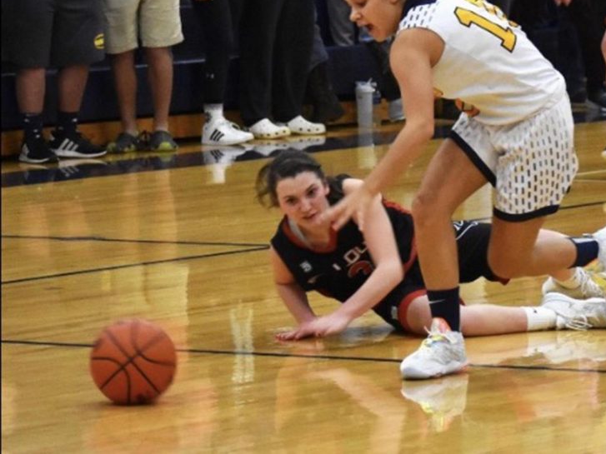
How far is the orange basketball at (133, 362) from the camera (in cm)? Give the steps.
Opposite edges: (89, 362), (177, 362)
Physical span ≈ 25.7 cm
Span in the image = 177 − 89 = 88 px
Focal length ≈ 3010 px
Depth = focal length × physical span / span in the image = 3010 × 25.7 / 88 = 879.1 cm
